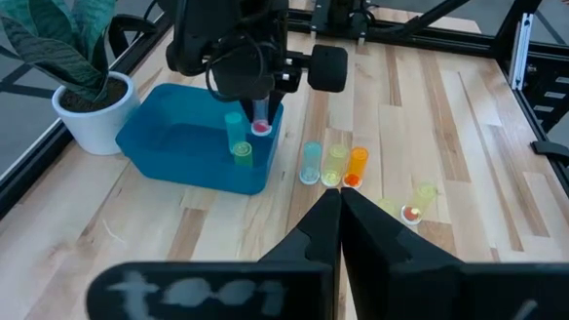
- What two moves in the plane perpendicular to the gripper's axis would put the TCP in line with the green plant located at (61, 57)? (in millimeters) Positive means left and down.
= 266, -33
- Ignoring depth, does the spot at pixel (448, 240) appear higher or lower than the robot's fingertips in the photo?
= Lower.
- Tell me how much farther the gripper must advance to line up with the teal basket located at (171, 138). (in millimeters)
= 340
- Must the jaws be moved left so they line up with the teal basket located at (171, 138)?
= Yes.
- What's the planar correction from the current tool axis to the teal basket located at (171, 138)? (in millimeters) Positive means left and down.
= 219, 89
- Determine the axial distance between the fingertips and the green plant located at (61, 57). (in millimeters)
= 231
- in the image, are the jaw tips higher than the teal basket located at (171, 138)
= No.
